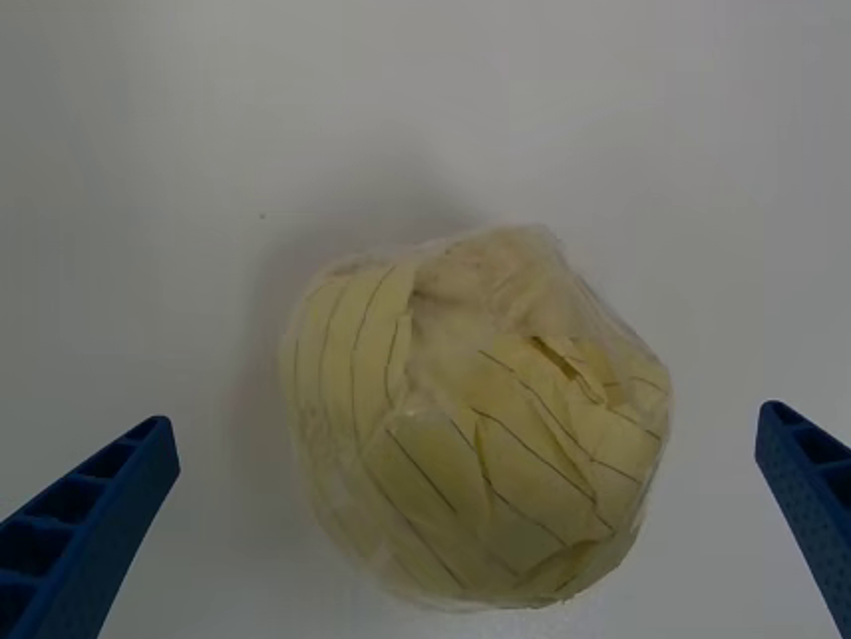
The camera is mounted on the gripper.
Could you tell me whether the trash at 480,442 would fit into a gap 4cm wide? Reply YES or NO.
NO.
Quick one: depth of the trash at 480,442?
The trash at 480,442 has a depth from the camera of 10.9cm.
